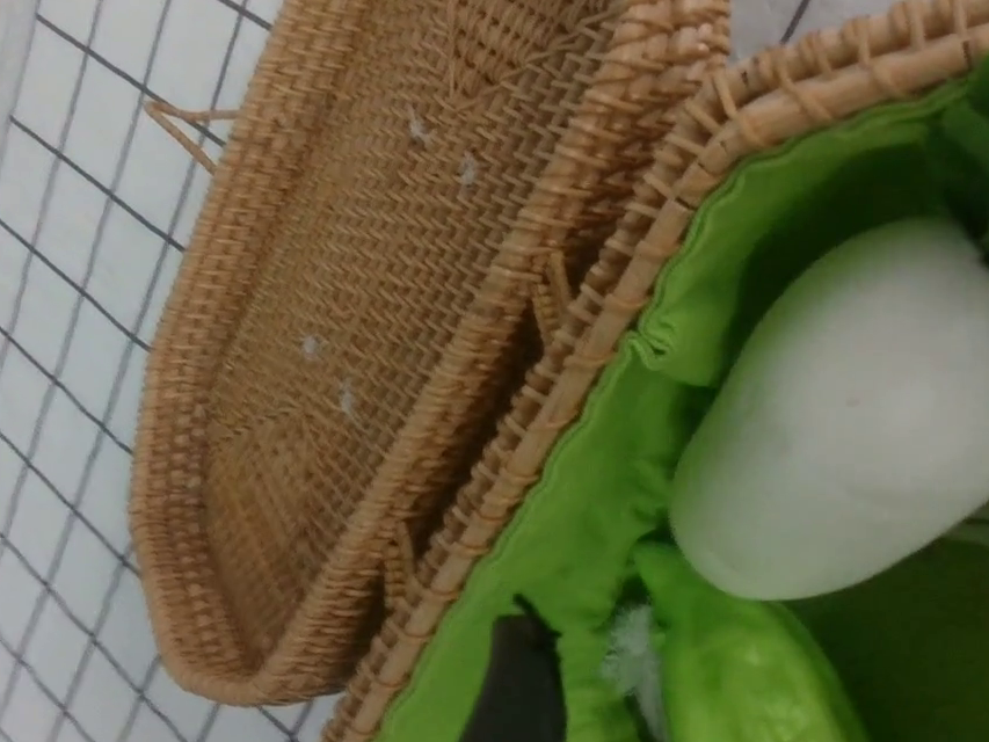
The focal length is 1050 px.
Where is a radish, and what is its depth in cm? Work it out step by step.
Pixel: (888, 401)
Edge pixels: (757, 327), (958, 522)
Apparent span = √((958 − 757)² + (522 − 327)²) = 280 px
True span ≈ 4.8 cm
Distance = focal length × true span / apparent span = 1050 × 4.8 / 280 = 18.0 cm
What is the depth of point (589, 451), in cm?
21.2
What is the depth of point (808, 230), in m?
0.189
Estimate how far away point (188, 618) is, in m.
0.361
